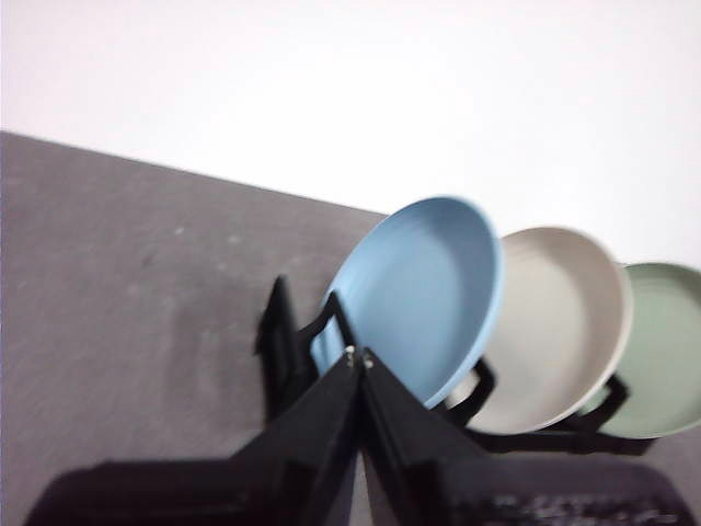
Prompt: Could you work out the distance between pixel (383,343) and the plate rack at (287,343)? Roughly is fine.
Response: 4 inches

Prompt: Say how far pixel (118,127) is from pixel (223,368). Roughly is fine.
Response: 18 inches

Prompt: Estimate the camera's range to the plate rack at (287,343). Roughly is fine.
Response: 14 inches

Prompt: Between pixel (383,343) and pixel (118,127), what's closest to the camera?
Response: pixel (383,343)

Prompt: depth of pixel (80,189)
Roughly is fine.
Response: 23 inches

Prompt: Is pixel (223,368) set back farther from the camera than pixel (338,216)?
Response: no

Prompt: Estimate how far from the lens pixel (479,19) is. Roughly is fine.
Response: 29 inches

Prompt: how far away is pixel (259,100) from the camera in this shot
Roughly is fine.
Response: 29 inches

